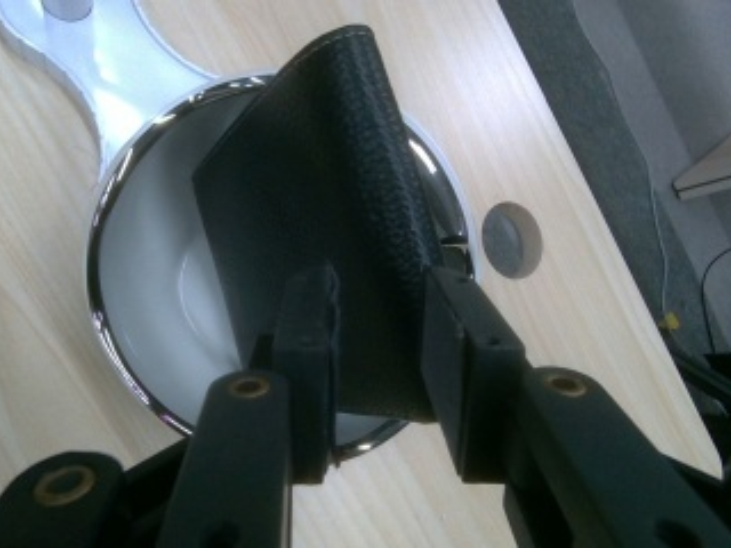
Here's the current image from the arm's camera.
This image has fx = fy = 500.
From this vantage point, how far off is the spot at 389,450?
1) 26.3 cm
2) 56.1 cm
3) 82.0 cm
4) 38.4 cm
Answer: 1
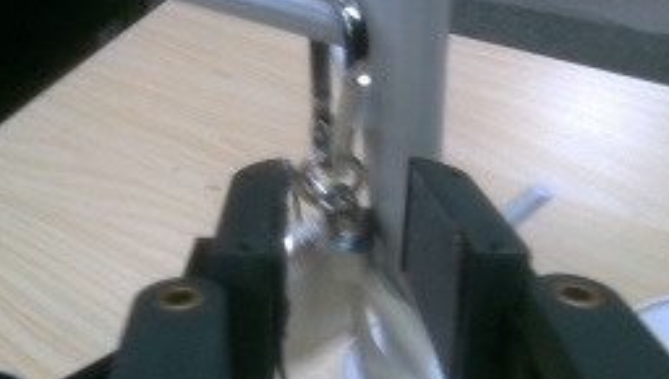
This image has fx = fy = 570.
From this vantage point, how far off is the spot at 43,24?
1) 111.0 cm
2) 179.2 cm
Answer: 1
